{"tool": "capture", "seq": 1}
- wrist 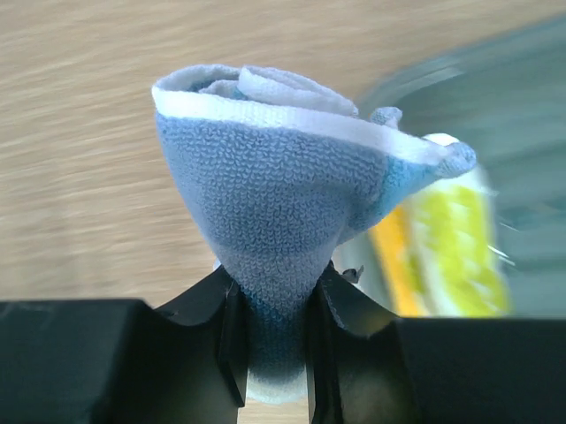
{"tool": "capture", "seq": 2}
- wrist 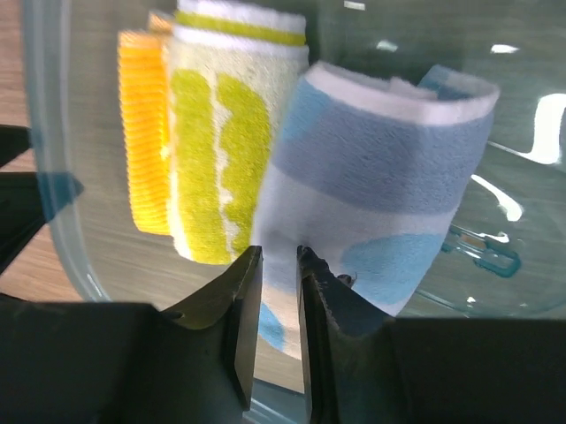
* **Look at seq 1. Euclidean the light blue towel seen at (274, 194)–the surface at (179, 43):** 0.315 m
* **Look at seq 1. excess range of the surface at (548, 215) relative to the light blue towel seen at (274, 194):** 0.199 m
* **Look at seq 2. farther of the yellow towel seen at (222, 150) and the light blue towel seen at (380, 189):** the yellow towel
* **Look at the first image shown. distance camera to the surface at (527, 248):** 0.284 m
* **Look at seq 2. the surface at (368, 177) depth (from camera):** 0.134 m
